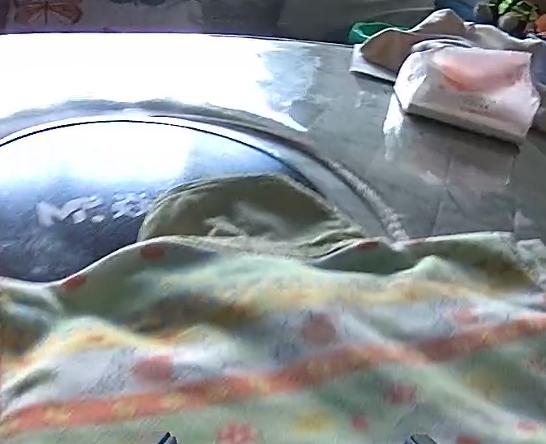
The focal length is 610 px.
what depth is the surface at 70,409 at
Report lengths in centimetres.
17.7
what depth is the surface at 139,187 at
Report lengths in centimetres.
34.6
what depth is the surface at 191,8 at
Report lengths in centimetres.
182.7
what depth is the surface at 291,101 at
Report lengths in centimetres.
50.8
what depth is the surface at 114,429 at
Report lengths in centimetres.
17.4
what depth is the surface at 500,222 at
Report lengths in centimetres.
39.3
